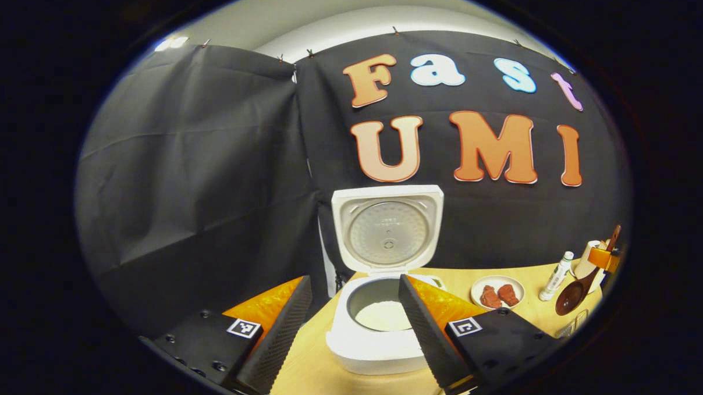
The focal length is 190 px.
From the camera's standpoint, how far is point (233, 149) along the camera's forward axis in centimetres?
59.4

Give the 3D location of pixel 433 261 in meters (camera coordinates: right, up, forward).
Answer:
(0.349, -0.306, 0.694)

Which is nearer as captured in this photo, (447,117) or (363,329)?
(363,329)

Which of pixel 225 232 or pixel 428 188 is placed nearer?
pixel 428 188

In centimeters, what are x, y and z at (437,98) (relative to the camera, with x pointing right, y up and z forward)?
(33.4, 44.5, 57.2)

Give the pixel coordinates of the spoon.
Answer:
(572, 294)

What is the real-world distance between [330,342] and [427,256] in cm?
30.5

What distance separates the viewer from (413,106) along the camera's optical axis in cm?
63.2

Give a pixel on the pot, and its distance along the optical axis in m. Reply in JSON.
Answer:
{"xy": [383, 315], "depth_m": 0.386}

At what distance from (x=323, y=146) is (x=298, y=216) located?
1.389 feet

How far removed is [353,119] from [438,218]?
2.134ft

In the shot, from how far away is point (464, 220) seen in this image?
607 millimetres

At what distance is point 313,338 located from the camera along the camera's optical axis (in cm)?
36.0

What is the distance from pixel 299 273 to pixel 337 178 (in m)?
0.60

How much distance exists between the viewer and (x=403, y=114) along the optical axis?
0.66m

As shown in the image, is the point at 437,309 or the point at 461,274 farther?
the point at 461,274

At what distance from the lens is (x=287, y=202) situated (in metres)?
0.85

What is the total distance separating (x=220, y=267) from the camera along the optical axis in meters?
0.53

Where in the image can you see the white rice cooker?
[380, 347]

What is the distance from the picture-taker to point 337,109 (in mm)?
836
